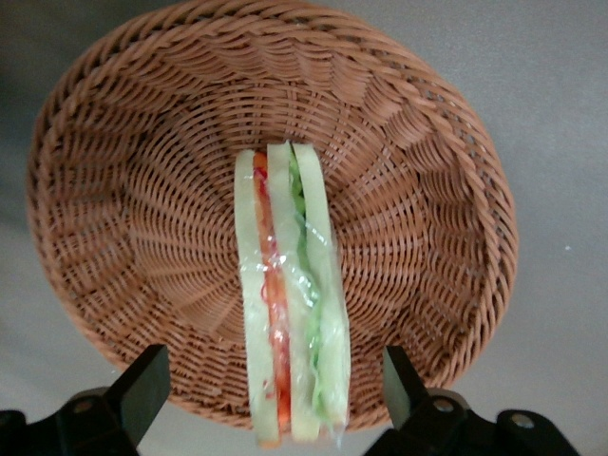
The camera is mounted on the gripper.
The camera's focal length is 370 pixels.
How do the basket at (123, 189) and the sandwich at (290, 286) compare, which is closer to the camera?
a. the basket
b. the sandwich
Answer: b.
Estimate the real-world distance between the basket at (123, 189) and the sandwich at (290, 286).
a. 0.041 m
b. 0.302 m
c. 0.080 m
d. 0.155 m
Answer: d.
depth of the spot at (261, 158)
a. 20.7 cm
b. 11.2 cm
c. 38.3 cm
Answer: a.
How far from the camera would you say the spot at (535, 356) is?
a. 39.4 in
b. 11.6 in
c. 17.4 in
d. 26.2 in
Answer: b.
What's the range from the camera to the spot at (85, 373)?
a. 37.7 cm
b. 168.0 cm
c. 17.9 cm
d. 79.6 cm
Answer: a.
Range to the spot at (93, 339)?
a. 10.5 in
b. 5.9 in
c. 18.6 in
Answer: a.
